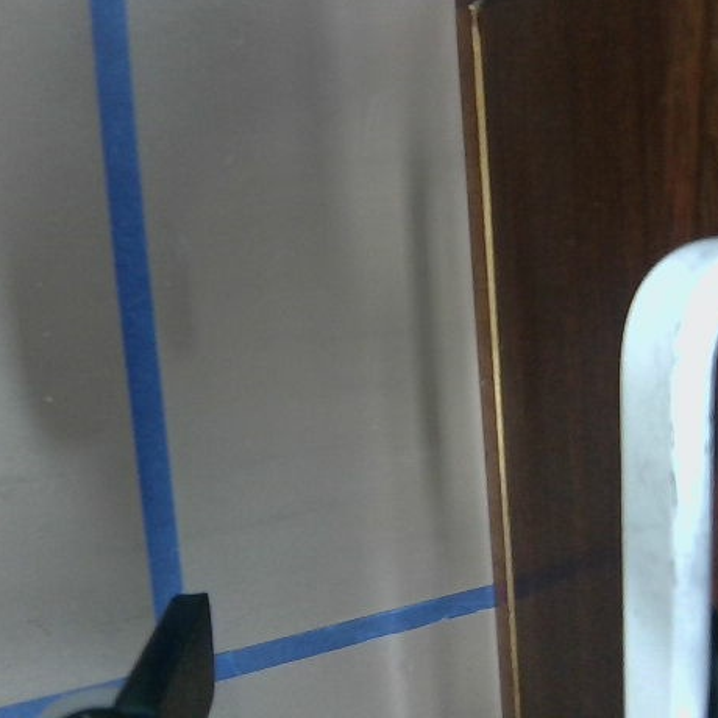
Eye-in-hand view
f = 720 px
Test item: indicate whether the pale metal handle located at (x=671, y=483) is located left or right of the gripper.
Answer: Right.
